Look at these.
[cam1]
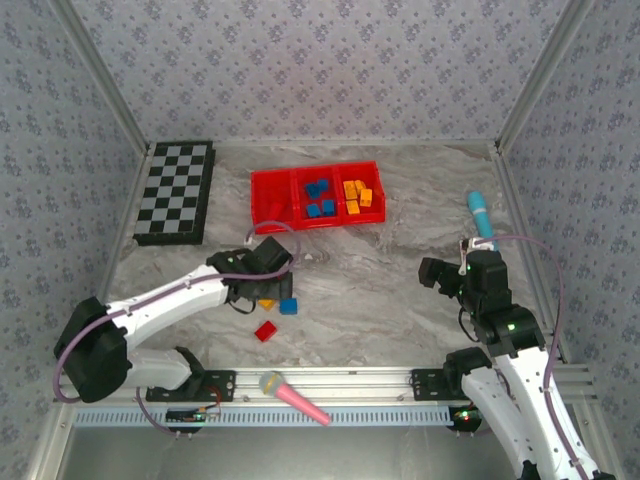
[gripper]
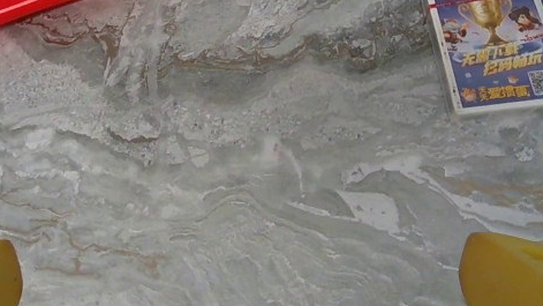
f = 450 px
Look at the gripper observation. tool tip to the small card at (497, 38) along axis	17.3 centimeters
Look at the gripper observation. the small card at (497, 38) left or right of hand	right
